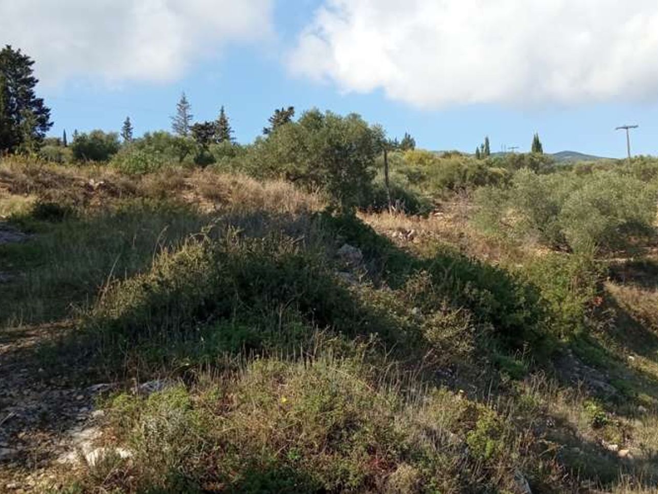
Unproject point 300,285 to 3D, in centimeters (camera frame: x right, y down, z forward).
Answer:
(-29, 40, 672)

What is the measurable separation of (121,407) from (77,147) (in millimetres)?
46156

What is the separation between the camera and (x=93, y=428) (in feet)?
14.1

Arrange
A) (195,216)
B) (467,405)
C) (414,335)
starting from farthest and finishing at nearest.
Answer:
(195,216) > (414,335) > (467,405)

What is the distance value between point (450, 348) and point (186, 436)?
4.79 m

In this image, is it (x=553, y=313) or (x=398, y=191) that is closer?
(x=553, y=313)

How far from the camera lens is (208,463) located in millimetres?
3868

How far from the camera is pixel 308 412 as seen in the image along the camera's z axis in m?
4.23

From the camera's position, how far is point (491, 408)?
239 inches

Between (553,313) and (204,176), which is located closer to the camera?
(553,313)

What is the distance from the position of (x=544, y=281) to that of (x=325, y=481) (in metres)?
14.3

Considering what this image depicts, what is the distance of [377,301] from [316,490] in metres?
3.95

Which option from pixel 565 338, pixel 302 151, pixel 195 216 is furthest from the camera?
pixel 302 151

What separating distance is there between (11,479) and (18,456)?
254 mm

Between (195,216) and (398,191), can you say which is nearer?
(195,216)

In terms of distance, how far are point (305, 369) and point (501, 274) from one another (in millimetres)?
7781

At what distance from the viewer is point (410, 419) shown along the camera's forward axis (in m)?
4.61

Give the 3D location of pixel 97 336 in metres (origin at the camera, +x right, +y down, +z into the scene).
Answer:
(-1.99, 0.77, 5.59)

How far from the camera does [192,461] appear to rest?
12.5 feet

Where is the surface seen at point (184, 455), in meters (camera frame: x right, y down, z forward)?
(-0.85, 1.23, 3.82)

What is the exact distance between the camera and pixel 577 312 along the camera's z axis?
15.2 metres

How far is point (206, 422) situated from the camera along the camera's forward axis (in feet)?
13.5

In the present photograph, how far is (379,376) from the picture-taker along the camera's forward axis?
547 cm
